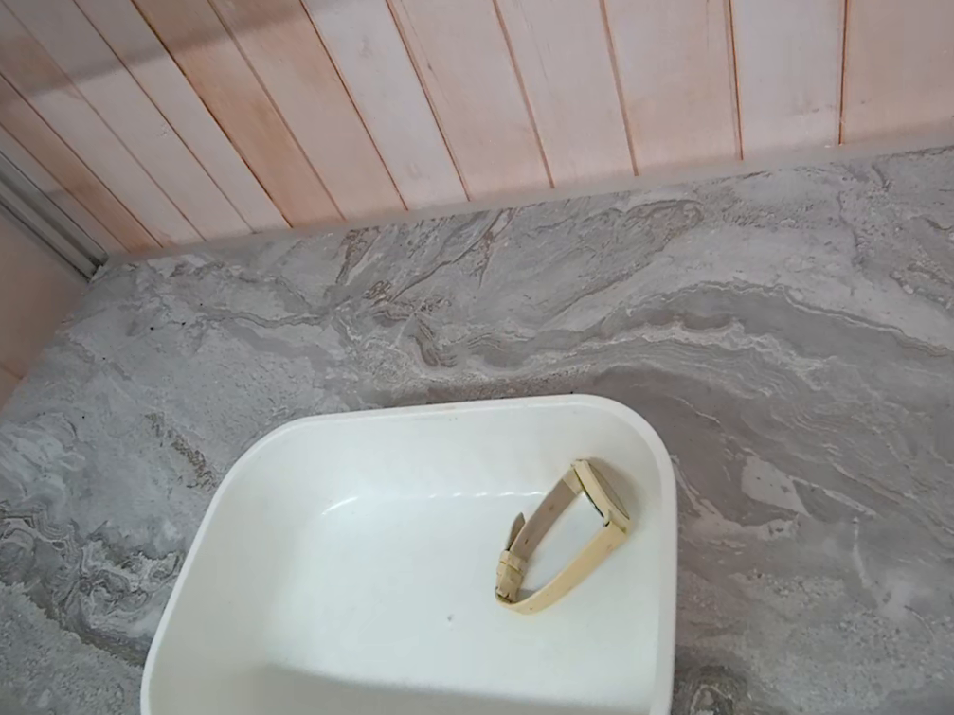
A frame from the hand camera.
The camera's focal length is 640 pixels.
the white storage box @ [339, 649] depth (from camera) ... 34.3 centimetres
length estimate for the tan watch @ [585, 483] ... 7.6 centimetres
the tan watch @ [585, 483] width ... 4.3 centimetres
depth of the tan watch @ [585, 483] ... 30.3 centimetres
